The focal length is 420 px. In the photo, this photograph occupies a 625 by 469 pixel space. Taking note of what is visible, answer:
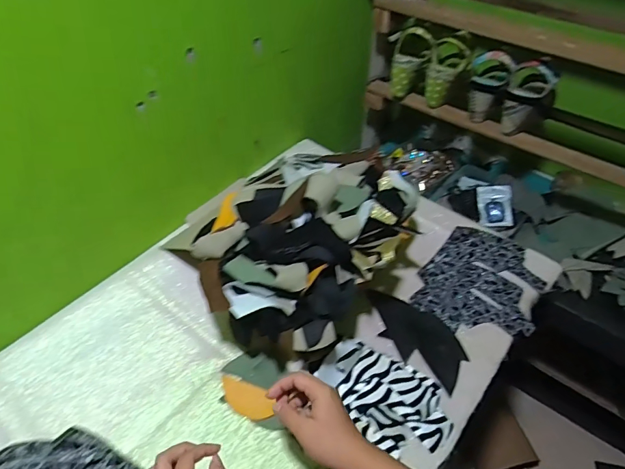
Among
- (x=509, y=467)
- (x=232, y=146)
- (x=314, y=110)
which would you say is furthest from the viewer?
(x=509, y=467)

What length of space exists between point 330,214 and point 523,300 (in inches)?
14.53

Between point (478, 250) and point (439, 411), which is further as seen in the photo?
point (478, 250)

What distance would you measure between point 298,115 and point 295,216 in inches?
15.38

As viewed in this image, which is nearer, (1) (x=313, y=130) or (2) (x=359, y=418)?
(2) (x=359, y=418)

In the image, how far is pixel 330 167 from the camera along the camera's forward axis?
2.488 ft

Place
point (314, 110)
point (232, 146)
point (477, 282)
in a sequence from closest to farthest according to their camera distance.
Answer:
point (477, 282), point (232, 146), point (314, 110)

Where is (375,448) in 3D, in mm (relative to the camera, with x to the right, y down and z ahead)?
(62, 214, 417)

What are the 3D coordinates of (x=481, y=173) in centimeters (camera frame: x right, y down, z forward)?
(41.0, -14.7, 101.8)

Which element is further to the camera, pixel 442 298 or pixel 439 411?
pixel 442 298

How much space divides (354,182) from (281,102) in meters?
0.320

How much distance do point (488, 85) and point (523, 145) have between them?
139mm

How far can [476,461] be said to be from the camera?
1215 millimetres

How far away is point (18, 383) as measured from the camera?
23.94 inches

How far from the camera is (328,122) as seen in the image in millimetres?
1002

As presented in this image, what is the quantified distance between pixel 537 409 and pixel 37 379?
1328 millimetres

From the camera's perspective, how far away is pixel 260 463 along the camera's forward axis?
54.3cm

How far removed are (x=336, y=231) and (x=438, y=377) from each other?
272mm

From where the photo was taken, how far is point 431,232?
792mm

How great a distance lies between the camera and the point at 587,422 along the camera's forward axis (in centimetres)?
130.0

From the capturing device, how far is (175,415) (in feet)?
1.934

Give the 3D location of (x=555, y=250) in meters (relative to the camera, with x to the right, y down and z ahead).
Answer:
(0.553, 0.037, 0.953)

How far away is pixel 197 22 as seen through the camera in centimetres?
69.9
